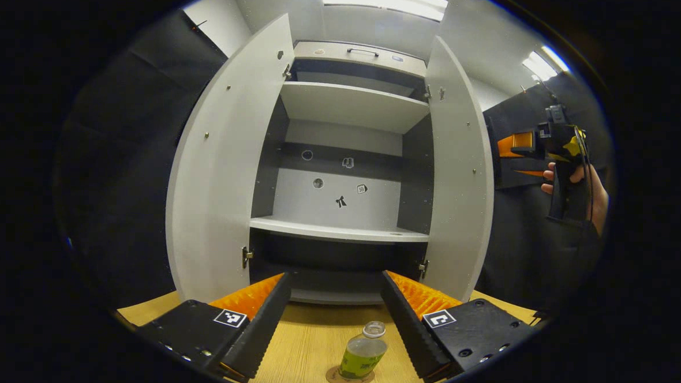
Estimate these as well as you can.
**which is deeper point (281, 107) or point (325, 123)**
point (325, 123)

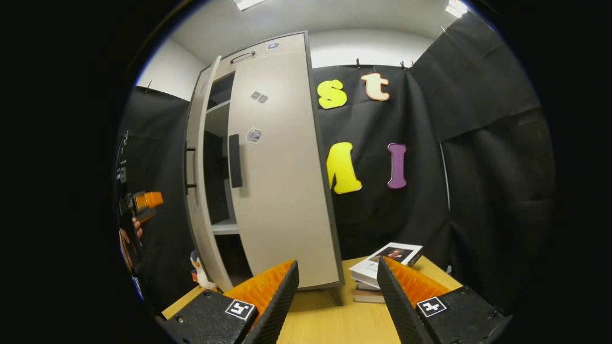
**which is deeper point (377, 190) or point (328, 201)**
point (377, 190)

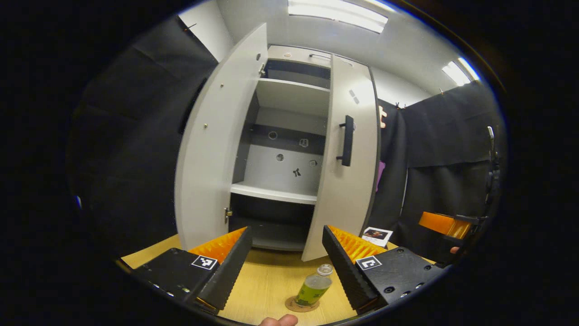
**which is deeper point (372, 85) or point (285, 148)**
point (285, 148)

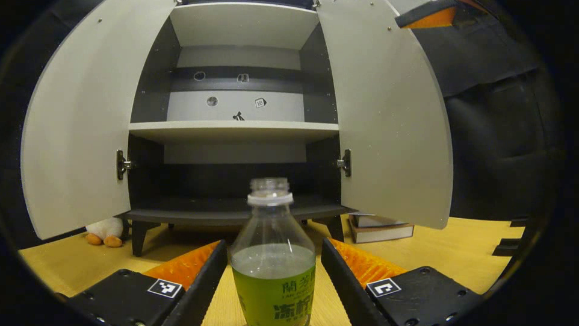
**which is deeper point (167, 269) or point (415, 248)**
point (415, 248)

